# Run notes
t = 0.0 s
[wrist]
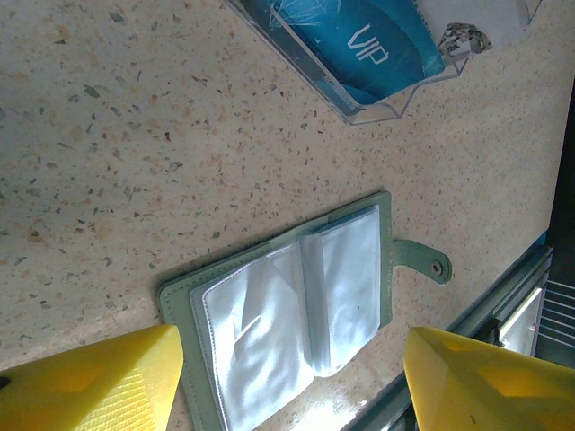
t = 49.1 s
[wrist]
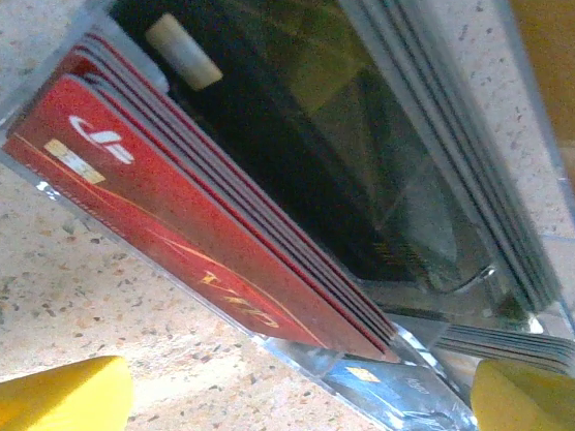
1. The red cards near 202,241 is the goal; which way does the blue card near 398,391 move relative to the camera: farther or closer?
closer
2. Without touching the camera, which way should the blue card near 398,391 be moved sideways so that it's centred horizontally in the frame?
left
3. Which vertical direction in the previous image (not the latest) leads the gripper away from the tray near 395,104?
down
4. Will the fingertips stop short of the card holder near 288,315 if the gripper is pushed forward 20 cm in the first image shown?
no
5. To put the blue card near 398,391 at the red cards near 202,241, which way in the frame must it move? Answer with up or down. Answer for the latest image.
up
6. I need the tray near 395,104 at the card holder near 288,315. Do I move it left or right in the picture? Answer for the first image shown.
left
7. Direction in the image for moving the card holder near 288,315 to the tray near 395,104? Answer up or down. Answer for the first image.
up
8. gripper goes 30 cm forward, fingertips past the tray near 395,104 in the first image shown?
yes
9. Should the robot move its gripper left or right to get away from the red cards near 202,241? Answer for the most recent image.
right
